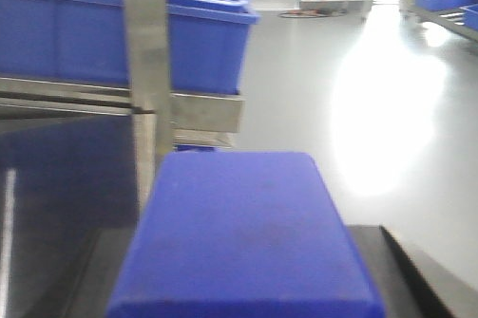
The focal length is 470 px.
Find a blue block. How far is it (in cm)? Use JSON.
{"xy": [243, 279], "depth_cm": 7.6}
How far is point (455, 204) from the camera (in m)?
1.755
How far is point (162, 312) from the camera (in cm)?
7.0
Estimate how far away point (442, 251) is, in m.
1.516
